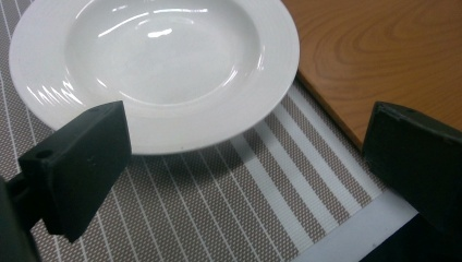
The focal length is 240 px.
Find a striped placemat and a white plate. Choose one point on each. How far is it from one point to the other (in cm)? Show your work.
Striped placemat: at (218, 207), depth ≈ 15.8 cm
White plate: at (155, 66), depth ≈ 20.1 cm
Gap across the image ≈ 12.0 cm
Depth gap = 20.1 − 15.8 = 4.3 cm
Distance = √(gap across the image² + depth gap²) = √(12.0² + 4.3²) = 12.7 cm
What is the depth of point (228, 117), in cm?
15.7
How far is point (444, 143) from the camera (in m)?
0.061
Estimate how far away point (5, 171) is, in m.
0.155
